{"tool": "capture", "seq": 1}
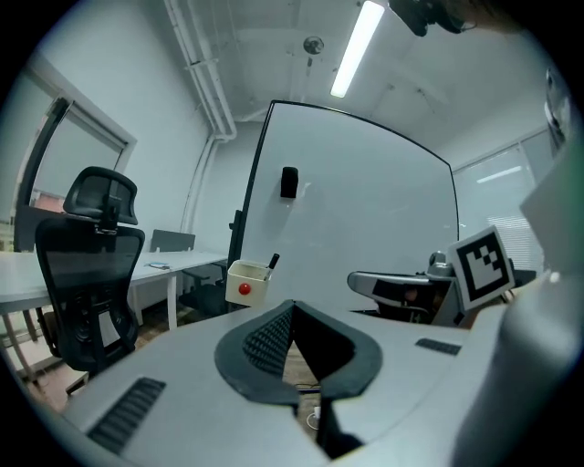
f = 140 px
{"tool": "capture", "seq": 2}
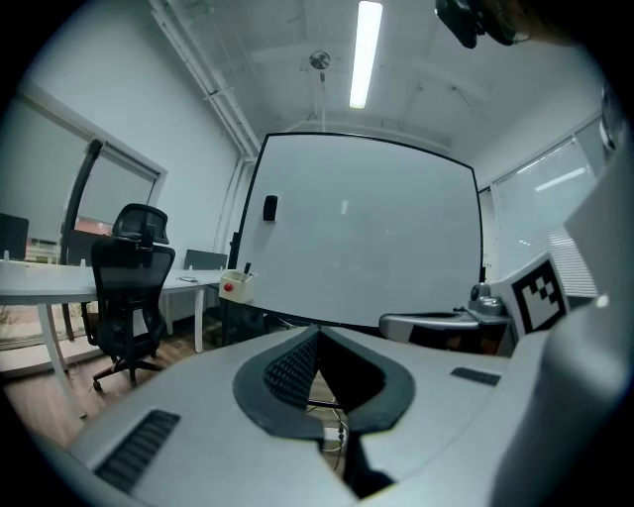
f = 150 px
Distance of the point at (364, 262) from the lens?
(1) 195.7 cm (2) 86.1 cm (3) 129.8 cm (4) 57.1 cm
4
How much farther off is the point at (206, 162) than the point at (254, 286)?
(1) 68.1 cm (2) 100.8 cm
2
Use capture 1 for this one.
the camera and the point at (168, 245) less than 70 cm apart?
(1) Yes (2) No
2
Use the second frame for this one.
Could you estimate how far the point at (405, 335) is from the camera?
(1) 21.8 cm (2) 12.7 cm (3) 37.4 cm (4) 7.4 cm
2
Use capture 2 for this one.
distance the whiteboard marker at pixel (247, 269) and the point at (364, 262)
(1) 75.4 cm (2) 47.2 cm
2
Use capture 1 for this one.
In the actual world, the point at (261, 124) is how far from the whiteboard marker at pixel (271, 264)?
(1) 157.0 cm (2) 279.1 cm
2
